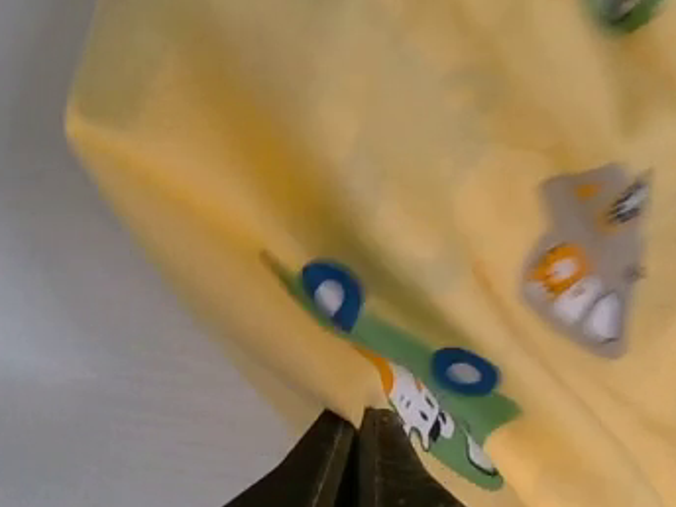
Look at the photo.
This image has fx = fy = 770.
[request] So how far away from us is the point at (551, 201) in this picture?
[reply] From the lens, the point at (551, 201) is about 0.268 meters away.
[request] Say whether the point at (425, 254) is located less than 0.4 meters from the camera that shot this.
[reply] yes
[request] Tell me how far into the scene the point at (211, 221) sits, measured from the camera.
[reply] The range from the camera to the point at (211, 221) is 0.228 meters.
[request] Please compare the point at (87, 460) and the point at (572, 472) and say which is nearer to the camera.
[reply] In the depth comparison of the point at (87, 460) and the point at (572, 472), the closer one is the point at (87, 460).
